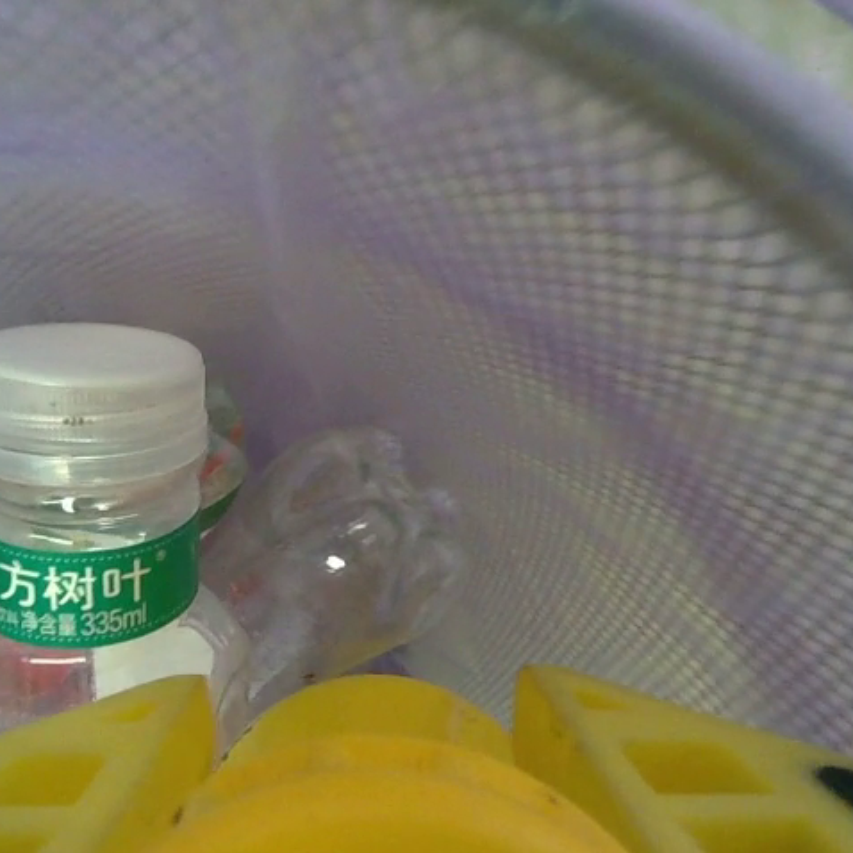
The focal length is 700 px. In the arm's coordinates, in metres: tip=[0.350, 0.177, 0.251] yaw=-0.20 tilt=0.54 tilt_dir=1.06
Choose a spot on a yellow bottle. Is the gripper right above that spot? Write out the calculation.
Yellow bottle: at (345, 789)
Going straight down, the gripper lands at: (362, 701)
Error right in the picture: about -0.008 m
Error up in the picture: about 0.004 m
Picture right, in the arm's axes = (cos(yaw), sin(yaw)) = (cos(-0.20), sin(-0.20)) = (0.980, -0.199)
Picture up, in the arm's axes = (-sin(yaw), cos(yaw)) = (0.199, 0.980)
Move = error right * picture right + error up * picture up = -0.008 * (0.980, -0.199) + 0.004 * (0.199, 0.980) = (-0.007, 0.006) m
Goal = tip + move = (0.350, 0.177) + (-0.007, 0.006) = (0.343, 0.183) m
Length of the move = sqrt((-0.007)^2 + 0.006^2) = 0.009 m
Lined up (within 0.02 m)? 0.009 < 0.02, so yes
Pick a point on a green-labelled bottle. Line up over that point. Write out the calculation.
Green-labelled bottle: at (86, 536)
Going straight down, the gripper lands at: (362, 701)
Error right in the picture: about -0.040 m
Error up in the picture: about 0.021 m
Picture right, in the arm's axes = (cos(yaw), sin(yaw)) = (cos(-0.20), sin(-0.20)) = (0.980, -0.199)
Picture up, in the arm's axes = (-sin(yaw), cos(yaw)) = (0.199, 0.980)
Move = error right * picture right + error up * picture up = -0.040 * (0.980, -0.199) + 0.021 * (0.199, 0.980) = (-0.035, 0.029) m
Goal = tip + move = (0.350, 0.177) + (-0.035, 0.029) = (0.315, 0.206) m
Length of the move = sqrt((-0.035)^2 + 0.029^2) = 0.045 m
Lined up already (within 0.02 m)? 0.045 >= 0.02, so no
